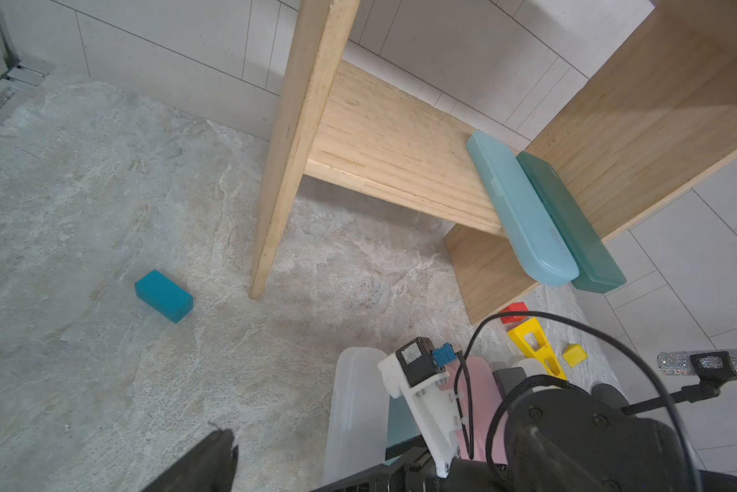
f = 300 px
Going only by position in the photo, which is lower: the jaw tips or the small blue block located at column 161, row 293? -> the jaw tips
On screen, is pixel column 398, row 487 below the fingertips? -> yes
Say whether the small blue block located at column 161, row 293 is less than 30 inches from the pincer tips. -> yes
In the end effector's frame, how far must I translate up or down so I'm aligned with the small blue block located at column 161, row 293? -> down: 2.8 inches
